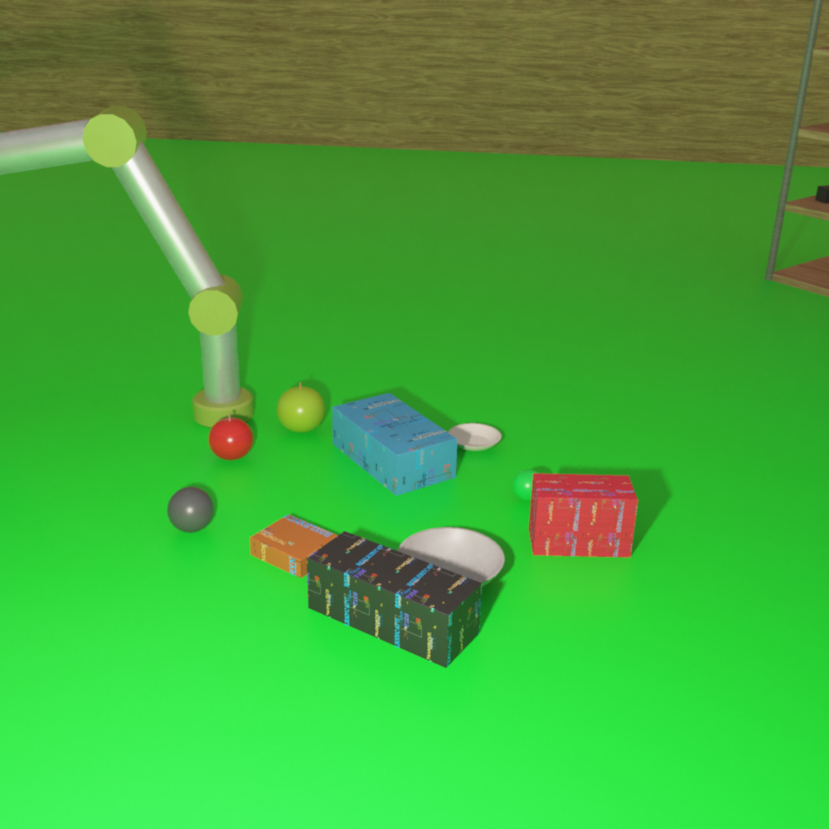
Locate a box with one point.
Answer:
(395, 443)

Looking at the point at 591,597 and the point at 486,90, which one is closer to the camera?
the point at 591,597

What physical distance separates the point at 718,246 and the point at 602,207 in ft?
1.447

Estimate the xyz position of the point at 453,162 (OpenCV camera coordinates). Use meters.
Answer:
(0.132, -0.841, 3.345)

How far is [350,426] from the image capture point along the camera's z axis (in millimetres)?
1406

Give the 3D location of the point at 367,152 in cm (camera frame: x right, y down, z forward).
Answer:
(-16.3, -91.4, 348.4)

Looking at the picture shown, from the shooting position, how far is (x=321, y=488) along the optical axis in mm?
1350

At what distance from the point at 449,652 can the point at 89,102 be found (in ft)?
10.388

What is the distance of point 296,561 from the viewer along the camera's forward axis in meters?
1.153

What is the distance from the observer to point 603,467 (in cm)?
142.2

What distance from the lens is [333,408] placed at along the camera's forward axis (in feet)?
4.721

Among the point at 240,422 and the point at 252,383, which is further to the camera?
the point at 252,383

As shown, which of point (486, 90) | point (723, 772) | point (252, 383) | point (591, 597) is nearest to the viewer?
point (723, 772)

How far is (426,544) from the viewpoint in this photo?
3.924 ft

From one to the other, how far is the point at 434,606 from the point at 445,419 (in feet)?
1.894

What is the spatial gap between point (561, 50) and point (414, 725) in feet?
9.443

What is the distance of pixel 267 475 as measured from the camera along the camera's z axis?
4.528ft

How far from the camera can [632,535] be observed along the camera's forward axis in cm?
119.9
